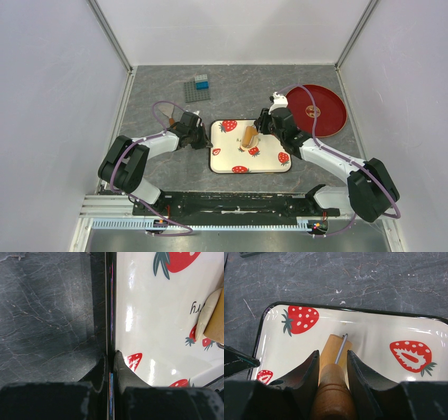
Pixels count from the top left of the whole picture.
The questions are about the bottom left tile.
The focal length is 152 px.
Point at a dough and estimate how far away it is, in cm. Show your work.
Location: (208, 310)
Opposite edges: (198, 340), (213, 291)
Span in the image = sqrt((213 - 198)^2 + (340 - 291)^2) = 51 px
Actual span: about 7.0 cm
Depth = focal length * actual span / span in the image = 152 * 7.0 / 51 = 20.9 cm
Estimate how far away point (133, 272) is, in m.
0.13
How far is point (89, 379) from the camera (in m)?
0.09
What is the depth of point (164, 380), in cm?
22.9
